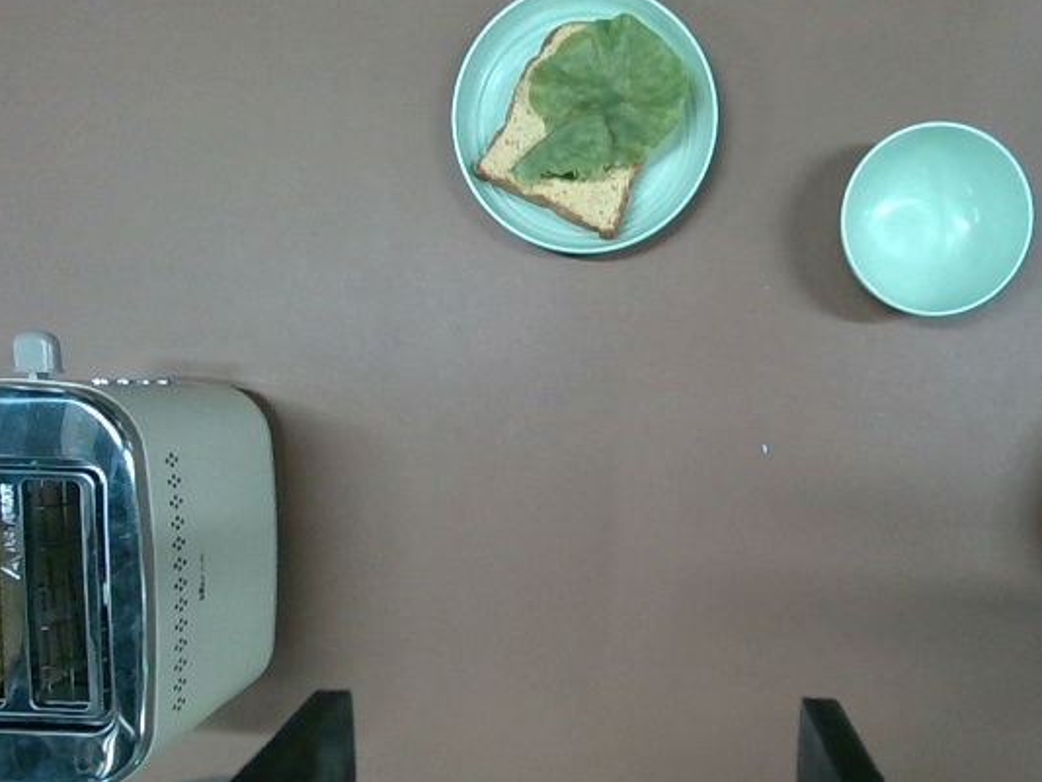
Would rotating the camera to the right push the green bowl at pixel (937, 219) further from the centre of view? No
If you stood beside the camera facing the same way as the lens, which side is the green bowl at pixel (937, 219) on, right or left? Right
